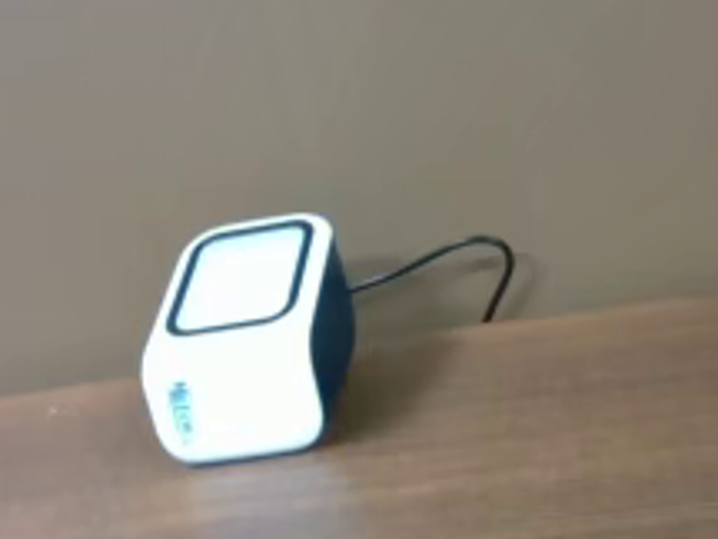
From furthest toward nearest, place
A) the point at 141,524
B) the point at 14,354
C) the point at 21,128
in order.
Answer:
the point at 14,354, the point at 21,128, the point at 141,524

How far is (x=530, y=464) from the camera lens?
48.6cm

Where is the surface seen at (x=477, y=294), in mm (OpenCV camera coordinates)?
(73, 15, 657)

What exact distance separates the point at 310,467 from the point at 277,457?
0.024 meters

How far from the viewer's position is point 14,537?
56.3 cm

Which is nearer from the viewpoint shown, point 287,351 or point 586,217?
point 287,351

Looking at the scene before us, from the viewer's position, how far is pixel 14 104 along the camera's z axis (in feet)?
2.260

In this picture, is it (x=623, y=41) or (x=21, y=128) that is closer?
(x=623, y=41)

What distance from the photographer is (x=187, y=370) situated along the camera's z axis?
0.558 meters

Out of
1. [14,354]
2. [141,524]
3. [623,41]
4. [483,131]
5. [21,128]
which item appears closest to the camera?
[141,524]

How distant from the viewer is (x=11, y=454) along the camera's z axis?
65.9cm

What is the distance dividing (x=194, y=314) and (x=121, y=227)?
141 mm

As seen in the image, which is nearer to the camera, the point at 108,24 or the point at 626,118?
the point at 626,118

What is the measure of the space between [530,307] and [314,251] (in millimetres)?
140

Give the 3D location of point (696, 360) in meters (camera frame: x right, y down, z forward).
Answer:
(0.171, 0.046, 0.528)

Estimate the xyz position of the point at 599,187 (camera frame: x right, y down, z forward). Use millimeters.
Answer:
(138, -47, 609)

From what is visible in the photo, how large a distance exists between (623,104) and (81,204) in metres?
0.332

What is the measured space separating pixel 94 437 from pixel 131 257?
11.9 cm

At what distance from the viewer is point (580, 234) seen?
623 mm

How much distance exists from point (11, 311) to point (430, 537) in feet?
1.276

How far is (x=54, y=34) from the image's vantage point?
2.182 ft

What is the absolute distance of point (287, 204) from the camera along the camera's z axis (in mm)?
667

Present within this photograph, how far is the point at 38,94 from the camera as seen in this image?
0.683 m
